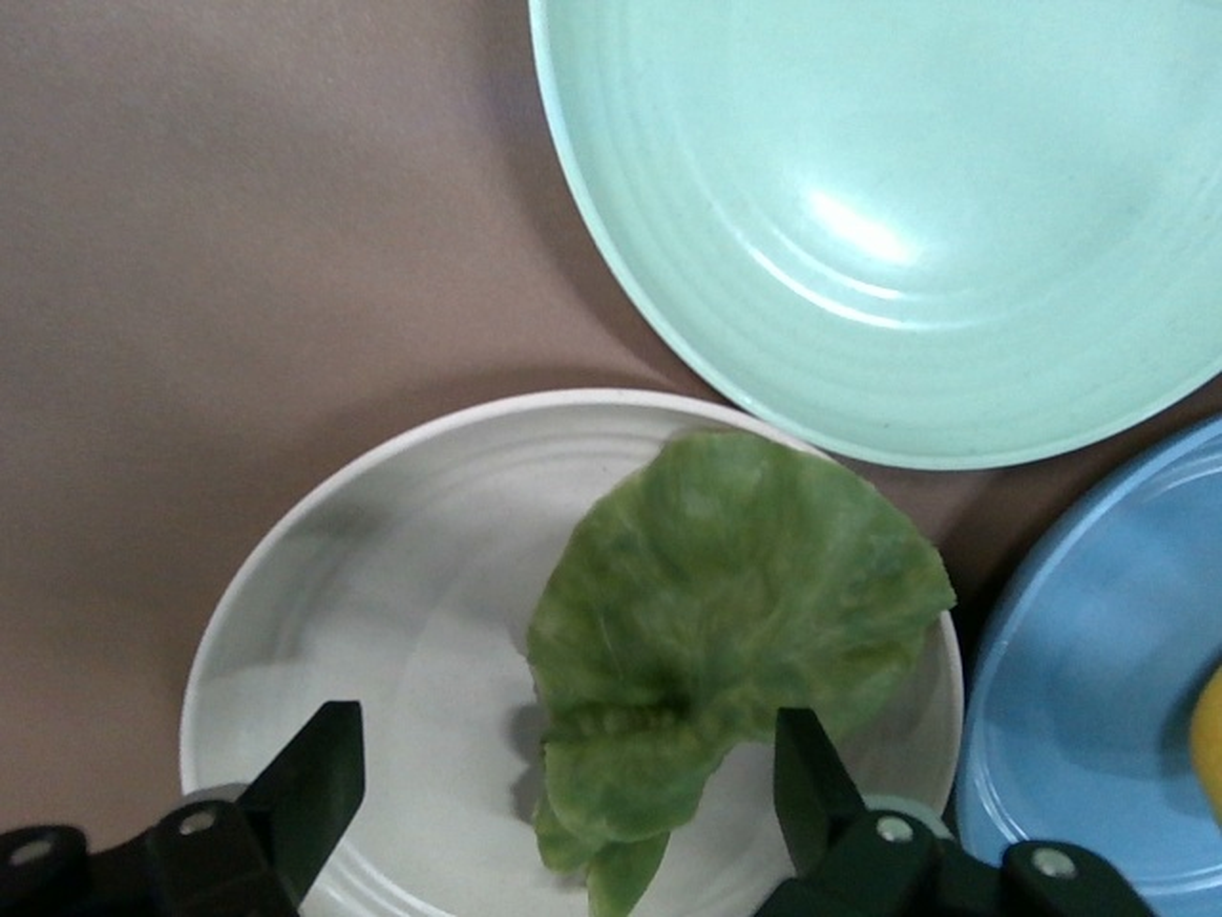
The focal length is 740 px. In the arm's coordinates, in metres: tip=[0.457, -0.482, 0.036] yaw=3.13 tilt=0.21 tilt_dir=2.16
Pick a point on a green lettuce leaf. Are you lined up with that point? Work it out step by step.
Green lettuce leaf: pixel (745, 581)
Going straight down, the gripper lands at: (565, 693)
Gap right in the image ≈ 0.044 m
Gap up in the image ≈ 0.030 m
Image right, in the arm's axes = (cos(yaw), sin(yaw)) = (cos(3.13), sin(3.13)) = (-1.000, 0.012)
Image up, in the arm's axes = (-sin(yaw), cos(yaw)) = (-0.012, -1.000)
Move = gap right * image right + gap up * image up = 0.044 * (-1.000, 0.012) + 0.030 * (-0.012, -1.000) = (-0.044, -0.029) m
New position = tip + move = (0.457, -0.482) + (-0.044, -0.029) = (0.413, -0.511) m
Distance to move = sqrt((-0.044)^2 + (-0.029)^2) = 0.053 m
Lined up (within 0.02 m)? 0.053 >= 0.02, so no
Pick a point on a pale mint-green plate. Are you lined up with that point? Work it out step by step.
Pale mint-green plate: pixel (923, 228)
Going straight down, the gripper lands at: (565, 693)
Gap right in the image ≈ 0.091 m
Gap up in the image ≈ 0.111 m
Image right, in the arm's axes = (cos(yaw), sin(yaw)) = (cos(3.13), sin(3.13)) = (-1.000, 0.012)
Image up, in the arm's axes = (-sin(yaw), cos(yaw)) = (-0.012, -1.000)
Move = gap right * image right + gap up * image up = 0.091 * (-1.000, 0.012) + 0.111 * (-0.012, -1.000) = (-0.092, -0.110) m
New position = tip + move = (0.457, -0.482) + (-0.092, -0.110) = (0.365, -0.592) m
Distance to move = sqrt((-0.092)^2 + (-0.110)^2) = 0.143 m
Lined up (within 0.02 m)? 0.143 >= 0.02, so no
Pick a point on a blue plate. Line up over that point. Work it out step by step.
Blue plate: pixel (1100, 650)
Going straight down, the gripper lands at: (565, 693)
Gap right in the image ≈ 0.162 m
Gap up in the image ≈ -0.010 m (measured in the arm's xy plane; from this camera angle, the point appears above the landing spot)
Image right, in the arm's axes = (cos(yaw), sin(yaw)) = (cos(3.13), sin(3.13)) = (-1.000, 0.012)
Image up, in the arm's axes = (-sin(yaw), cos(yaw)) = (-0.012, -1.000)
Move = gap right * image right + gap up * image up = 0.162 * (-1.000, 0.012) + (-0.010) * (-0.012, -1.000) = (-0.162, 0.012) m
New position = tip + move = (0.457, -0.482) + (-0.162, 0.012) = (0.295, -0.470) m
Distance to move = sqrt((-0.162)^2 + 0.012^2) = 0.162 m
Lined up before moving (within 0.02 m)? 0.162 >= 0.02, so no
